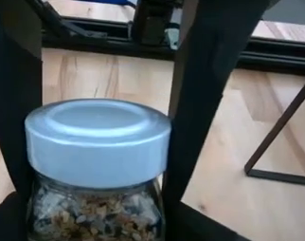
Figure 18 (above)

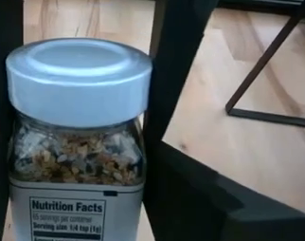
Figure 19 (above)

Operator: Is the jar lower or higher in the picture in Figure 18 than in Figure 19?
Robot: Lower
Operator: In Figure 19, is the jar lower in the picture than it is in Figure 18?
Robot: No
